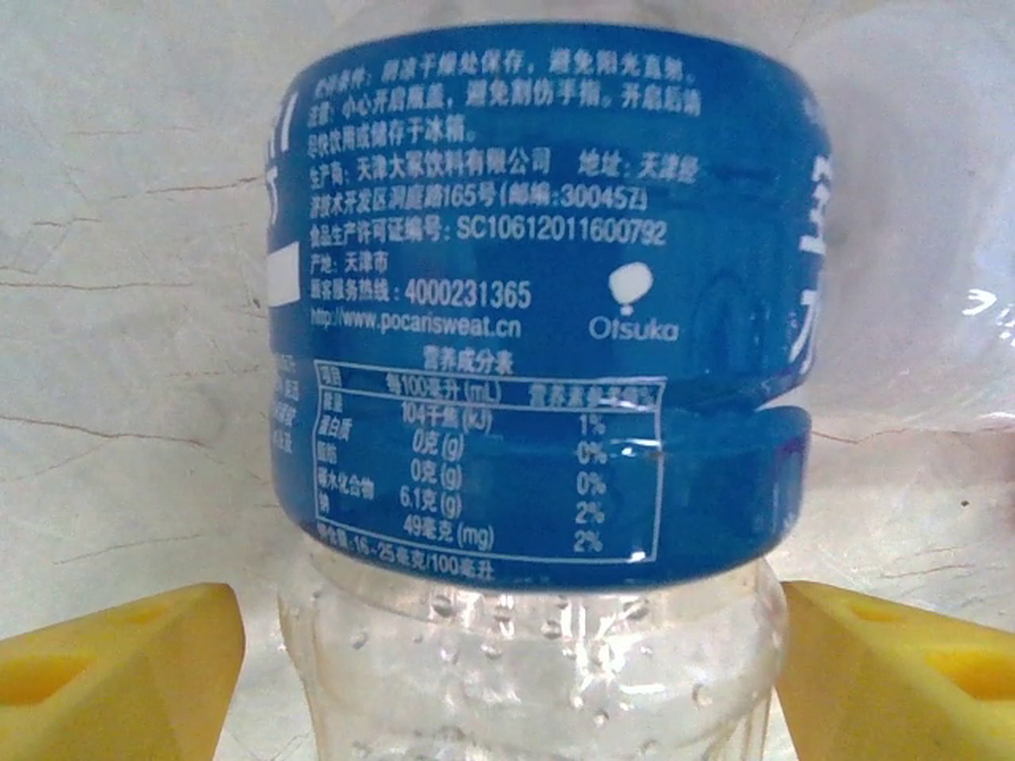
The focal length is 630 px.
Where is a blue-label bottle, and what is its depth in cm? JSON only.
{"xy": [540, 302], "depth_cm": 4.8}
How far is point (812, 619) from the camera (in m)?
0.08
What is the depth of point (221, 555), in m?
0.11
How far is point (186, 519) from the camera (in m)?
0.11
